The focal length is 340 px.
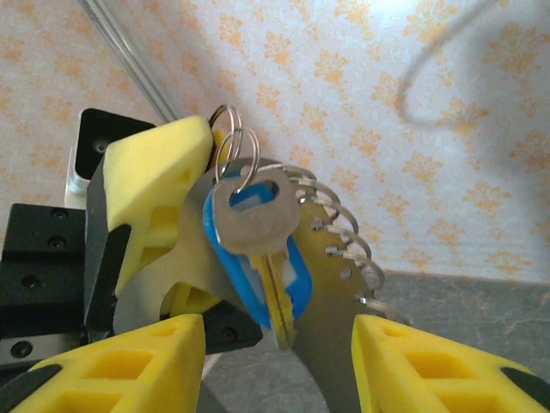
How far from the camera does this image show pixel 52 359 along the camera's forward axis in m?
0.067

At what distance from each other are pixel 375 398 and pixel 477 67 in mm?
418

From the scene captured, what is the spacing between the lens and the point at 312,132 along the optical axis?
22.95 inches

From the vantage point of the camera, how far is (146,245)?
0.327 feet

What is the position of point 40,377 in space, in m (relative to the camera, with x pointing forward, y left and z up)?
(0.060, 0.043, -0.031)

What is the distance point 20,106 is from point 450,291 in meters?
0.827

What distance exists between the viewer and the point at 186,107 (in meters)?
0.747

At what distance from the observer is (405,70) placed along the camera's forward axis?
1.404ft

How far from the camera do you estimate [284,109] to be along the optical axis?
0.587 m

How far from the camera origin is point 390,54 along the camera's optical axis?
1.396ft

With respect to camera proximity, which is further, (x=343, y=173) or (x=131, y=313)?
(x=343, y=173)

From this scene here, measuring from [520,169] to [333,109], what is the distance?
26.5 centimetres

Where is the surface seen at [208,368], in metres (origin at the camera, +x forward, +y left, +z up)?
(0.717, 0.150, -0.354)

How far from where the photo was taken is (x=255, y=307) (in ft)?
0.320

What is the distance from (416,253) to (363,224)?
0.109m

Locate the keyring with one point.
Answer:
[258, 225]

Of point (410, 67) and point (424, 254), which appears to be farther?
point (424, 254)

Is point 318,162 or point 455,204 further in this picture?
point 318,162

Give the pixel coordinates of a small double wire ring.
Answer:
(234, 146)
